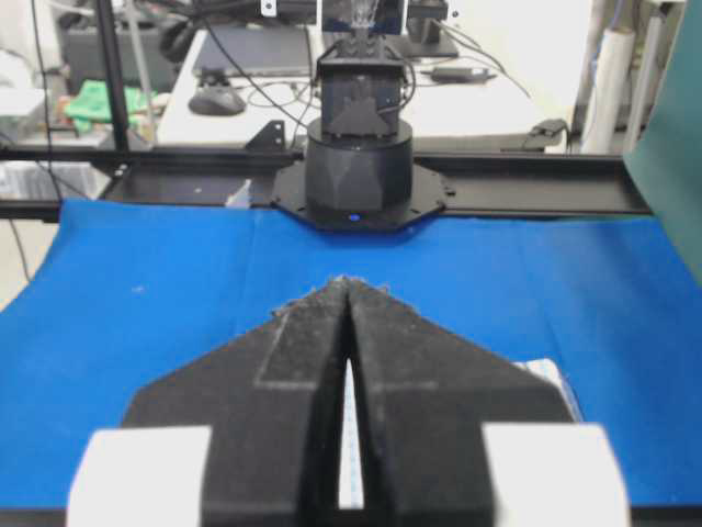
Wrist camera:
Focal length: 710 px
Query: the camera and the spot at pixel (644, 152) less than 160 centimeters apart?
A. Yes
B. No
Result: A
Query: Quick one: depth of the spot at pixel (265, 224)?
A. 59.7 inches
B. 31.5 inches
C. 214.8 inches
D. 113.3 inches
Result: B
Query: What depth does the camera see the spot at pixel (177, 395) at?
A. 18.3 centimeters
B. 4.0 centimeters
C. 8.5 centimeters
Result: C
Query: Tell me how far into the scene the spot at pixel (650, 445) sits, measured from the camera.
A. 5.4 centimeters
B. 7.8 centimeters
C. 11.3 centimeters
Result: B
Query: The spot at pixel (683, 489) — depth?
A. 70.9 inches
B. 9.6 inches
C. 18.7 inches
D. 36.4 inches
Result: C
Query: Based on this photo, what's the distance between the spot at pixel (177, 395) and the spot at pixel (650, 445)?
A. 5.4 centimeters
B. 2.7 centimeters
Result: A
